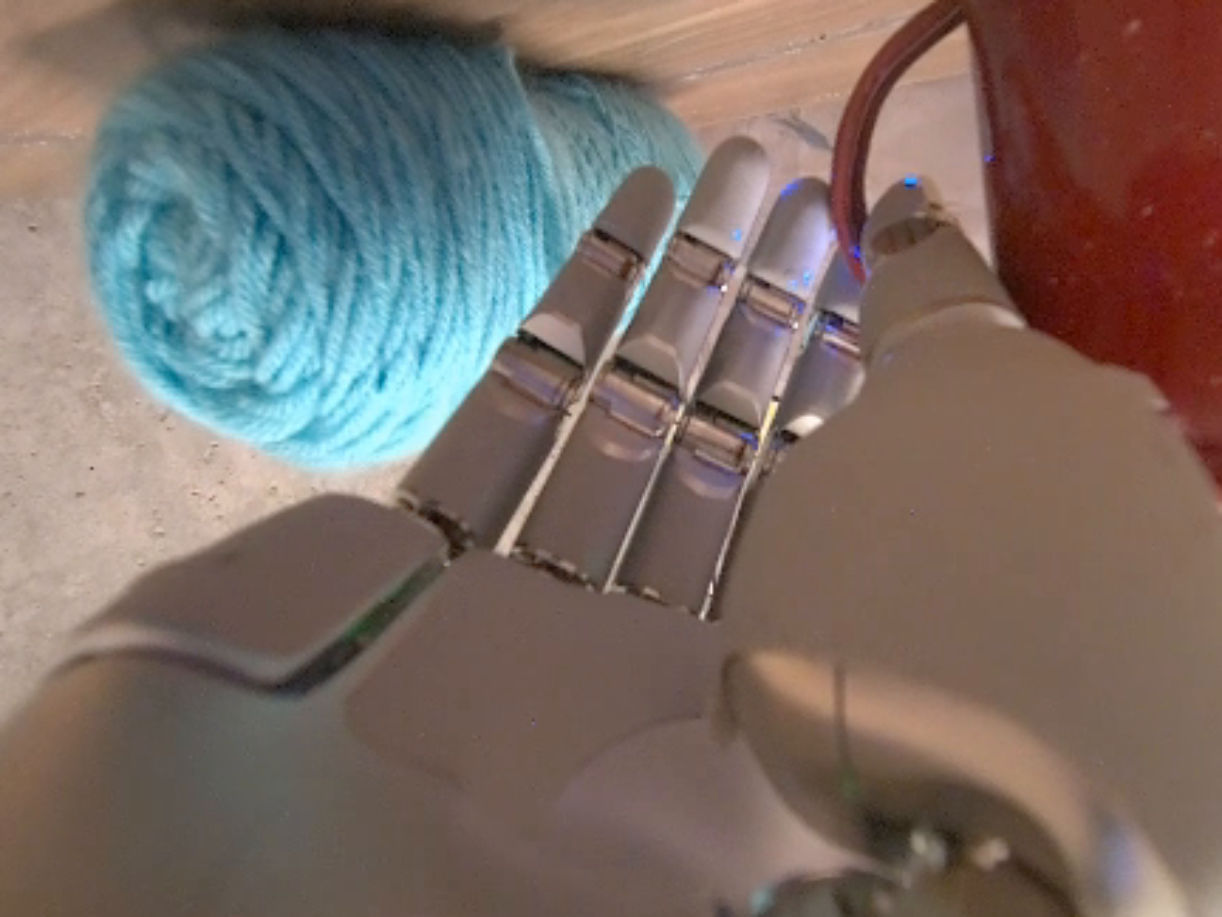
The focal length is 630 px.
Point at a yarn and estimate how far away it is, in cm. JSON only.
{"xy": [321, 258], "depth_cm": 12.9}
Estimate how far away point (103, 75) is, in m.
0.163
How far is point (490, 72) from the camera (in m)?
0.170
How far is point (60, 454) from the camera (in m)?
0.391
